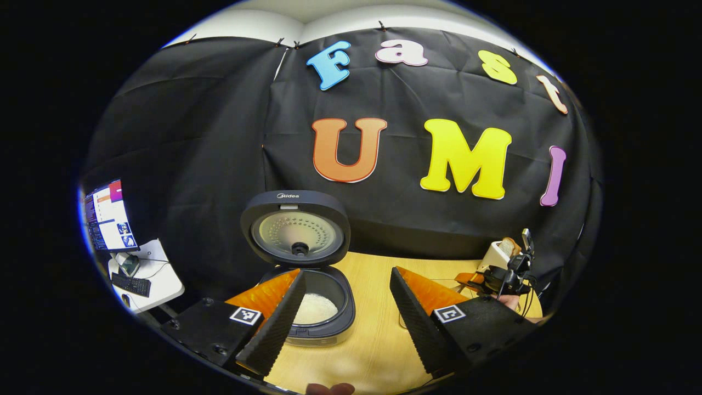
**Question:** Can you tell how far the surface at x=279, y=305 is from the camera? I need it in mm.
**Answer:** 83 mm

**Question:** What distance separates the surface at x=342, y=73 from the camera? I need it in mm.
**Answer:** 584 mm

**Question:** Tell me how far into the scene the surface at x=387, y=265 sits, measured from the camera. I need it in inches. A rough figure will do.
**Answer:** 24 in

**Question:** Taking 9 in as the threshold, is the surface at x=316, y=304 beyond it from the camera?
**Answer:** Yes

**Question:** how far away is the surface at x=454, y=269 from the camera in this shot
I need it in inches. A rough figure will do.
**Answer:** 22 in

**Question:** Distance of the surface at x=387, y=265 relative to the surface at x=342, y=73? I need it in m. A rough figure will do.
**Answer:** 0.96 m

